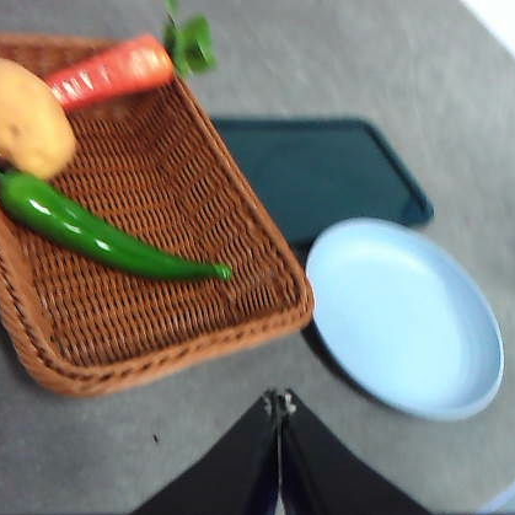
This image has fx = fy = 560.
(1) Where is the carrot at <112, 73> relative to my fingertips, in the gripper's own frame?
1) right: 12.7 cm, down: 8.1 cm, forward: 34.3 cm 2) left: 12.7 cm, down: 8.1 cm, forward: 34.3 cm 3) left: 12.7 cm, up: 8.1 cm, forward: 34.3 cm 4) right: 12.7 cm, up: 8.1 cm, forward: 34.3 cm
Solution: 3
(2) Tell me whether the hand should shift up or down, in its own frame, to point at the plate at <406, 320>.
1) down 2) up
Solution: 1
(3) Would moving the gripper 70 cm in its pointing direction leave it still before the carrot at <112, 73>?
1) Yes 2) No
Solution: 2
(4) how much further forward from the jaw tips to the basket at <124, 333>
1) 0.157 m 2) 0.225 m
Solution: 2
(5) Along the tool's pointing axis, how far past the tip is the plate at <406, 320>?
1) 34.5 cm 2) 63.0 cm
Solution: 1
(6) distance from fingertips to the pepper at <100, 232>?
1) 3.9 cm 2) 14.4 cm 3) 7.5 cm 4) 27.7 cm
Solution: 4
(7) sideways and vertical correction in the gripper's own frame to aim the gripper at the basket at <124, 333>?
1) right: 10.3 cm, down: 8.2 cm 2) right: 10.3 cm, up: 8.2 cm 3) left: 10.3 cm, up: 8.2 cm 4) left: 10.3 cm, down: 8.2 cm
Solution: 4
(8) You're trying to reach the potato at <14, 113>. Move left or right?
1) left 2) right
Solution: 1
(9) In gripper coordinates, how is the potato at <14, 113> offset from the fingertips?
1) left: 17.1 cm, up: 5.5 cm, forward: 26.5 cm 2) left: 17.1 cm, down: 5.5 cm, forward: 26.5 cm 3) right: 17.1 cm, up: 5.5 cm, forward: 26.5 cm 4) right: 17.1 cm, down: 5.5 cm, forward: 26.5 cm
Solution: 1
